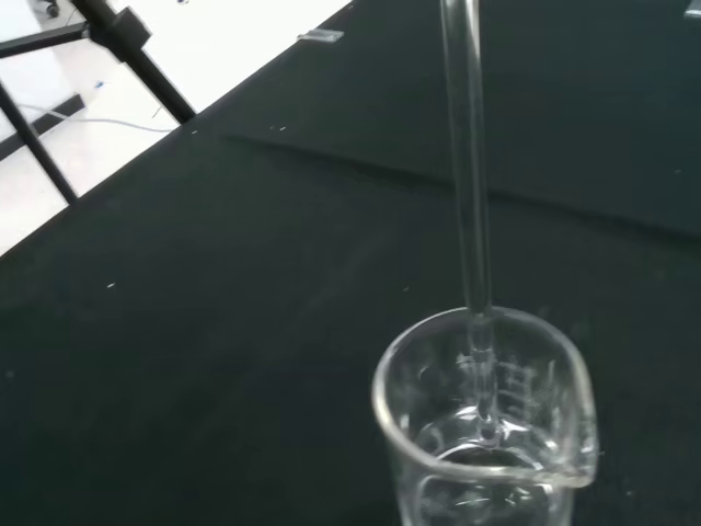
**Question:** I want to know how far point <58, 66> is from the camera.
a: 2274 millimeters b: 3194 millimeters
**Answer:** a

**Question:** Measure how far point <185, 435> and point <148, 399> are from each other.
a: 63 millimeters b: 36 millimeters c: 20 millimeters
**Answer:** b

**Question:** Give an estimate of the distance between point <397, 117> and point <58, 66>.
a: 4459 millimeters b: 9502 millimeters c: 20245 millimeters d: 2093 millimeters
**Answer:** d

**Question:** Judge whether point <148, 399> lies more than 300 millimeters away from the camera.
a: Yes b: No
**Answer:** a

**Question:** Please identify which of point <659, 186> and point <75, 34> is nearest the camera.
a: point <75, 34> b: point <659, 186>
**Answer:** b

**Question:** Camera-to-point <468, 344> range?
a: 34 millimeters b: 127 millimeters c: 248 millimeters d: 65 millimeters
**Answer:** c

**Question:** Which is the closer of the two, point <397, 117> or point <185, 435>?
a: point <185, 435> b: point <397, 117>
**Answer:** a

